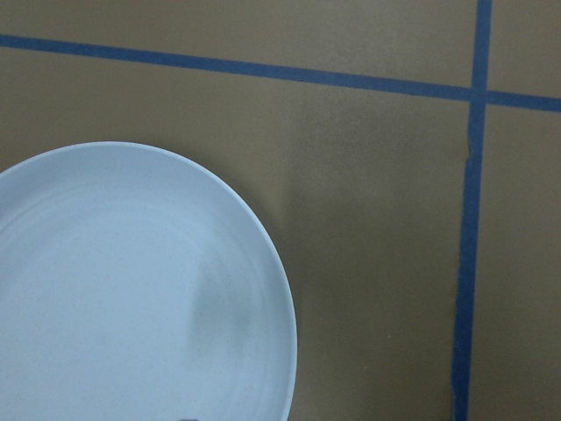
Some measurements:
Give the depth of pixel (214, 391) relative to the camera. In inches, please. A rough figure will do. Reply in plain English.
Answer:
Pixel (214, 391) has a depth from the camera of 9 in.
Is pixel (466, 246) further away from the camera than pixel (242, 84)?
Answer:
No
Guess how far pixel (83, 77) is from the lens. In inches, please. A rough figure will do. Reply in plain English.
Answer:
Pixel (83, 77) has a depth from the camera of 11 in.
